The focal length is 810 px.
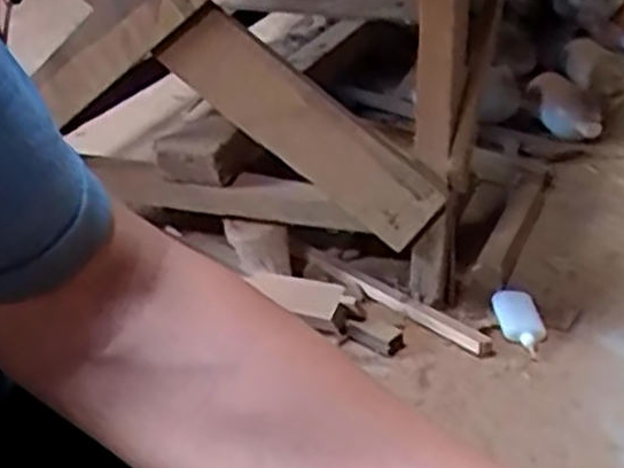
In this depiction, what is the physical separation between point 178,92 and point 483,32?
956mm

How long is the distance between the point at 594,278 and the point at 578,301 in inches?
1.51

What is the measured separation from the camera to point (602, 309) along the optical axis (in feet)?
3.42

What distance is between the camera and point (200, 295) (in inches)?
13.66

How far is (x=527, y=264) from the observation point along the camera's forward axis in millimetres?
1141

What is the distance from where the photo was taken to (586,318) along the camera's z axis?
104.5cm

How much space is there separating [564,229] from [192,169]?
584mm

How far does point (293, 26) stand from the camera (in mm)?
2072

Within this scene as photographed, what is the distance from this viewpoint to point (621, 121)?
1705 millimetres

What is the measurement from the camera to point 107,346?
1.087 ft

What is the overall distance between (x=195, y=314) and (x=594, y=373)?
2.213 feet

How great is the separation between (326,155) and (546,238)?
0.43m

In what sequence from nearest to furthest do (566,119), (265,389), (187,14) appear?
(265,389)
(187,14)
(566,119)

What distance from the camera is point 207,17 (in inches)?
36.13

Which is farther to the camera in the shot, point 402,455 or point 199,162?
point 199,162

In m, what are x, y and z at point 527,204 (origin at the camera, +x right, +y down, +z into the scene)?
(0.301, -0.041, 1.145)

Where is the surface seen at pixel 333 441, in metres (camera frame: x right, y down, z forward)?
(0.009, 0.084, 0.326)

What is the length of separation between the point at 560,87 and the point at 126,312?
1381 mm

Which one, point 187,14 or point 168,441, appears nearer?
point 168,441

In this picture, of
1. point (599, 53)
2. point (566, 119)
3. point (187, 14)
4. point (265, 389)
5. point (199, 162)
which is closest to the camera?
point (265, 389)

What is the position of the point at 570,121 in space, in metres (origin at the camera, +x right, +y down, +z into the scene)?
(0.466, -0.204, 1.477)

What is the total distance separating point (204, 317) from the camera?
34.1 cm
